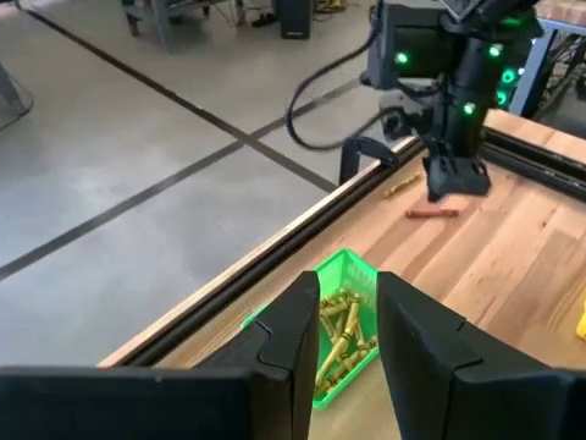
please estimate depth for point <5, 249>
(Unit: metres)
1.75 meters.
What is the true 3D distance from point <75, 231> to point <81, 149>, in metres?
0.71 meters.
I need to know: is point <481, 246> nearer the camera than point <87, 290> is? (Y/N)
Y.
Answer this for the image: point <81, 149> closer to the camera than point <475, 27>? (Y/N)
N.
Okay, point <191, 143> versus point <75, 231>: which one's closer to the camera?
Point <75, 231>.
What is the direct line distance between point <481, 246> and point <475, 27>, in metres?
0.30 meters.
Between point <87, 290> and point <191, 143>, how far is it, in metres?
1.05 meters.
